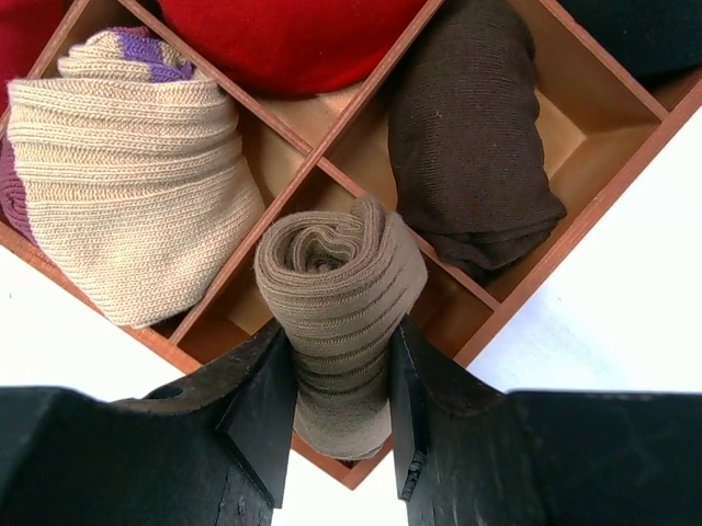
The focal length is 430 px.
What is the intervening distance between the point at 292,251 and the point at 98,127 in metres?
0.068

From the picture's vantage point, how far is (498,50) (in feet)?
0.464

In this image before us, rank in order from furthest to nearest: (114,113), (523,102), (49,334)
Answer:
(49,334) → (523,102) → (114,113)

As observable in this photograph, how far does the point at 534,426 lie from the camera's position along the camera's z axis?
32mm

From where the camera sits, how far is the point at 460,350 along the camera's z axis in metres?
0.156

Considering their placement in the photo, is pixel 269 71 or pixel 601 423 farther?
pixel 269 71

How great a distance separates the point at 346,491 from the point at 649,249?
194 millimetres

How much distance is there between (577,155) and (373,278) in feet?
0.409

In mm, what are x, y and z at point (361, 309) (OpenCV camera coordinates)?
(0, 13, 111)

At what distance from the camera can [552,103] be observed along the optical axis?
183 mm

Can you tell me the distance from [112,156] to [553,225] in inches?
5.73

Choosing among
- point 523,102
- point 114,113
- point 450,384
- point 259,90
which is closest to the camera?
point 450,384

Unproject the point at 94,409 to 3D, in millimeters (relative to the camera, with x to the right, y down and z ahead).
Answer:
(-21, 12, 34)

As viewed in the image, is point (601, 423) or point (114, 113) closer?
point (601, 423)

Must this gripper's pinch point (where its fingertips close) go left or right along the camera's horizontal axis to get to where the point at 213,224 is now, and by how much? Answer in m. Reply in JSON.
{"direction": "left", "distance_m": 0.044}

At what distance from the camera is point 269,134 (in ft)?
0.596

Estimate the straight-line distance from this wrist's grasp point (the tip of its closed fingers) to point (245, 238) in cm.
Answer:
4.4

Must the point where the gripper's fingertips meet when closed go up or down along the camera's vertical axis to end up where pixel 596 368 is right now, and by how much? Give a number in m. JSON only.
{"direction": "down", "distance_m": 0.034}

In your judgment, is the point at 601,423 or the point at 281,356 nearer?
the point at 601,423

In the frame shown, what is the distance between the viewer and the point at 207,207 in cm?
14.2

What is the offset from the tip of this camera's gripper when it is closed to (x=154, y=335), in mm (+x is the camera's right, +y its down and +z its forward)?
(-66, 8, 0)

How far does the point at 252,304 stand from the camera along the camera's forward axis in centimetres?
19.6

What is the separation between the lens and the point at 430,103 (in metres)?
0.144

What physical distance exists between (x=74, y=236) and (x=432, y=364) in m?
0.116

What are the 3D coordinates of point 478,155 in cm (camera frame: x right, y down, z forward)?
(3.9, -3.5, 14.2)

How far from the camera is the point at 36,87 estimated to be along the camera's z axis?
120 mm

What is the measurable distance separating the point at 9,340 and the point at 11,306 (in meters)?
0.017
